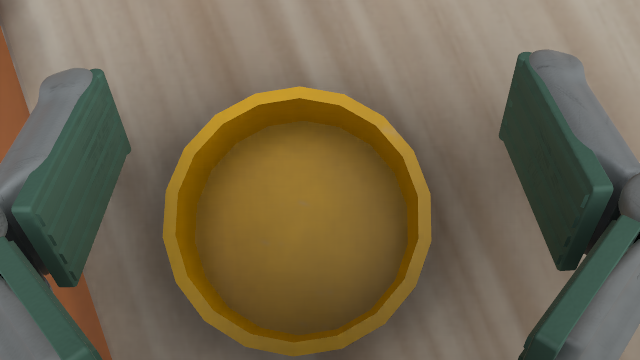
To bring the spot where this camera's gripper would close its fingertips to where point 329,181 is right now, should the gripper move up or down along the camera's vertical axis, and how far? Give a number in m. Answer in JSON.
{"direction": "down", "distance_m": 0.019}

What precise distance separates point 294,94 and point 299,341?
0.193 ft

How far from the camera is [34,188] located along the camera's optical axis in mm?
100

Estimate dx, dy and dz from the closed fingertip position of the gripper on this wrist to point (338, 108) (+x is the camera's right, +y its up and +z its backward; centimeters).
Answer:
(0.7, -0.1, -0.4)

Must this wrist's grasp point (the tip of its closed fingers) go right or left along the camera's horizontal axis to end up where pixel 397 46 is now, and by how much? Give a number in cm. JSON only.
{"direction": "right", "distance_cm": 2.5}

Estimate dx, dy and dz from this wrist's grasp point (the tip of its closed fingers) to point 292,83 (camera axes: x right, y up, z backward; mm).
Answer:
(-6, 10, -27)

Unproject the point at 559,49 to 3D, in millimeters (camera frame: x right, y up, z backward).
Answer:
(70, 38, -163)

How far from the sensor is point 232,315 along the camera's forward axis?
13.8 cm

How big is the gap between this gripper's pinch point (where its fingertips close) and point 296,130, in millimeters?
22

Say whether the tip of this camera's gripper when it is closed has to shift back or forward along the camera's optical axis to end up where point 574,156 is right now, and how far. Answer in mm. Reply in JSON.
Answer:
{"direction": "back", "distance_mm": 33}

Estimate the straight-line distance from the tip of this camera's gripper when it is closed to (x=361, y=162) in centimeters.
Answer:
2.6

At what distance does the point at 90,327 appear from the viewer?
19.0 cm

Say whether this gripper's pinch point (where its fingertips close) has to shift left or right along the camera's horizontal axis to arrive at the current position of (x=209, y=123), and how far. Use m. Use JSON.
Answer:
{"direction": "left", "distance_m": 0.025}

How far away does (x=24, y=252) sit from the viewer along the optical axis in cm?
10.3

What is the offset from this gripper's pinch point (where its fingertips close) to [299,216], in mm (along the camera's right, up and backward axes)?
(-4, -28, -16)

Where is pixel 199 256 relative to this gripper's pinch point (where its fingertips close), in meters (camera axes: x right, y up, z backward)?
(-0.030, -0.039, -0.015)

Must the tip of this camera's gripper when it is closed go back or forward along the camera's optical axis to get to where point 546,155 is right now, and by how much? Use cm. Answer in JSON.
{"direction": "back", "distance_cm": 2.2}

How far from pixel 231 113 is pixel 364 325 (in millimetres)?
60

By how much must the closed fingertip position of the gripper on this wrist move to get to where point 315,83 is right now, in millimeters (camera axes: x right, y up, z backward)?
(1, 10, -27)

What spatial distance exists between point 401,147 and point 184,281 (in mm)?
60
